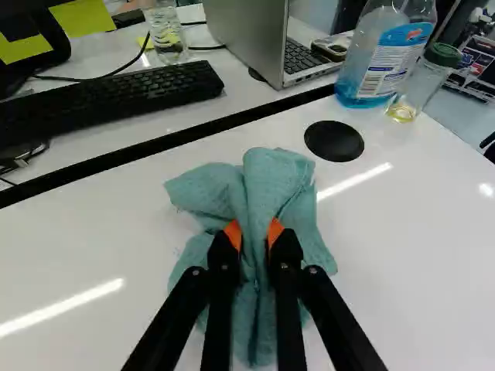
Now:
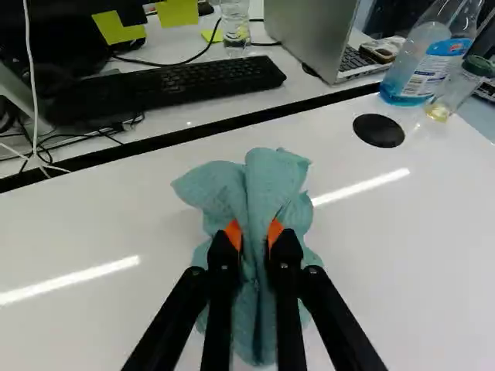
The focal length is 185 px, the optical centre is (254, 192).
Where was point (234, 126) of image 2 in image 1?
[163, 148]
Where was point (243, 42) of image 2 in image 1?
[176, 47]
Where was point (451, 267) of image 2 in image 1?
[429, 321]
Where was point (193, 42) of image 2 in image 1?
[126, 51]
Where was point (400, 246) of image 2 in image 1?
[362, 299]
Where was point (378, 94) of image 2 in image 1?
[334, 97]
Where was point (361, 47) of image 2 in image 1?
[313, 45]
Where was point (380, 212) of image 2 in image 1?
[337, 250]
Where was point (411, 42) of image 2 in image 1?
[361, 33]
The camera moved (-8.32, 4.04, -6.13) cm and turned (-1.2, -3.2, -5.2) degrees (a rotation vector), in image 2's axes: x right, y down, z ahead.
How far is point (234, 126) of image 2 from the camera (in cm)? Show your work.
In image 1: (163, 148)
Lens distortion: small
Corrected for the turn = (163, 148) rotated by (1.2, 3.2, 5.2) degrees = (179, 138)
Shift in x = 179 - 234 = -55 px
Pixels from centre = 179 - 254 = -75 px
Depth = (focal length * move right - pixels from centre * move ahead) / shift = (185 * (-8.32) - (-75) * (-6.13)) / (-55) = (-1539.2 - 459.75) / (-55) = -1998.95 / (-55) = 36.3 cm
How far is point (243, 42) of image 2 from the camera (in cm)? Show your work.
In image 1: (176, 47)
Lens distortion: small
Corrected for the turn = (176, 47) rotated by (1.2, 3.2, 5.2) degrees = (200, 38)
Shift in x = 200 - 243 = -43 px
Pixels from centre = 200 - 254 = -54 px
Depth = (focal length * move right - pixels from centre * move ahead) / shift = (185 * (-8.32) - (-54) * (-6.13)) / (-43) = (-1539.2 - 331.02) / (-43) = -1870.22 / (-43) = 43.5 cm
